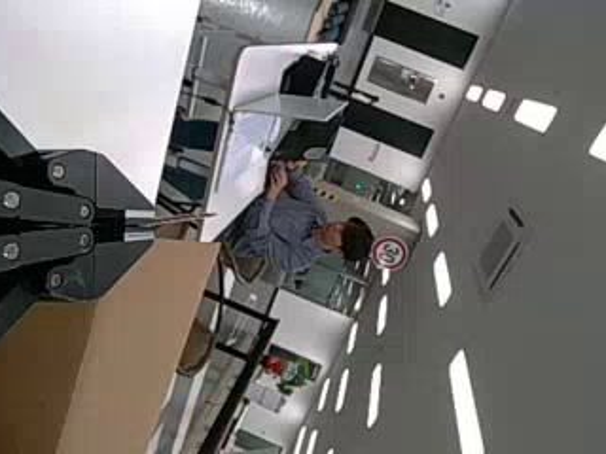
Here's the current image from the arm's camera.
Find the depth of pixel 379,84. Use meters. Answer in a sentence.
Pixel 379,84 lies at roughly 9.85 meters from the camera.
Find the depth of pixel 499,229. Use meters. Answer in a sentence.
Pixel 499,229 lies at roughly 4.26 meters from the camera.
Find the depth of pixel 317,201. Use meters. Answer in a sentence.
Pixel 317,201 lies at roughly 2.20 meters from the camera.
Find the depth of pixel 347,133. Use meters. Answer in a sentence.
Pixel 347,133 lies at roughly 10.49 meters from the camera.
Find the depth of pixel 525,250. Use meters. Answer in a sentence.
Pixel 525,250 lies at roughly 3.63 meters from the camera.
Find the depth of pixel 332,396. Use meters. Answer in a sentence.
Pixel 332,396 lies at roughly 9.62 meters from the camera.
